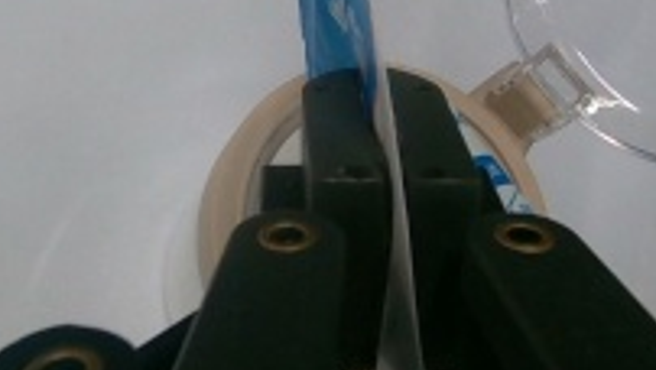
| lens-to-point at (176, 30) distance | 249 mm |
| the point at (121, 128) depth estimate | 234 mm |
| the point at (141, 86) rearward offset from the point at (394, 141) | 143 mm |
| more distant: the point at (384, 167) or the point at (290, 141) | the point at (290, 141) |
